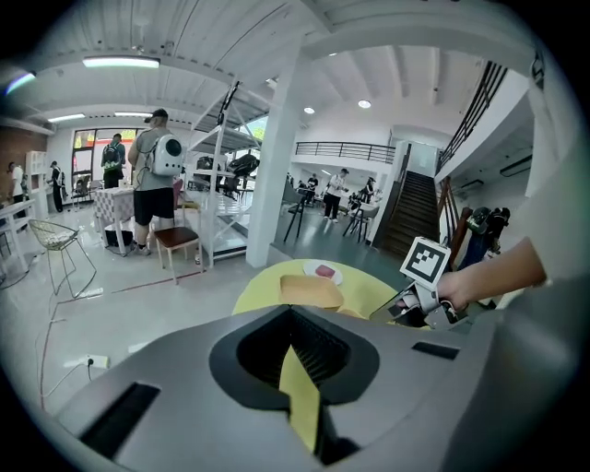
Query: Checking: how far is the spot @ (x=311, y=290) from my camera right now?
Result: Approx. 0.4 meters
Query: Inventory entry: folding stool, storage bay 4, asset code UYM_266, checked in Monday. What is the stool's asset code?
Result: The stool's asset code is UYM_266.
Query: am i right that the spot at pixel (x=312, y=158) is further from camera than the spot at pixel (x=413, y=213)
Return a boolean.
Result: True
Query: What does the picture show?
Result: A wide fisheye view from a gripper shows a bright indoor space with a yellow table, several people, chairs, a staircase and a hand holding a device with a black-and-white marker.
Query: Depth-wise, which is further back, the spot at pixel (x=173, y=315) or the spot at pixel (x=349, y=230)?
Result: The spot at pixel (x=349, y=230)
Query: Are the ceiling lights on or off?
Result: On
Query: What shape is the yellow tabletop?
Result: Round
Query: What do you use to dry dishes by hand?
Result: A dish towel
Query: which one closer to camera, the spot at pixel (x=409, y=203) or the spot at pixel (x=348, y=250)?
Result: The spot at pixel (x=348, y=250)
